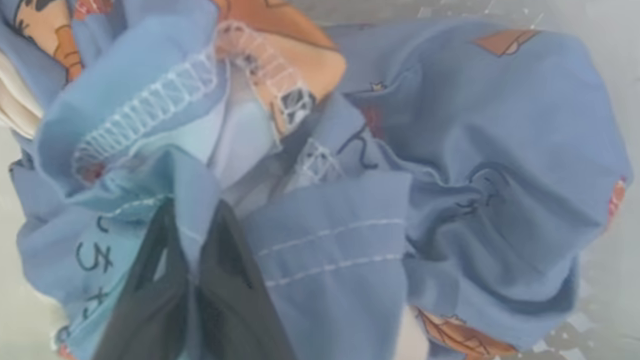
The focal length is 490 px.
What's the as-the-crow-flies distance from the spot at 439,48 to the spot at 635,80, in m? 0.06 m
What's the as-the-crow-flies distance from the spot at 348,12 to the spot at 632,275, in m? 0.13 m
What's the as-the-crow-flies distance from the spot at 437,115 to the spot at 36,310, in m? 0.19 m
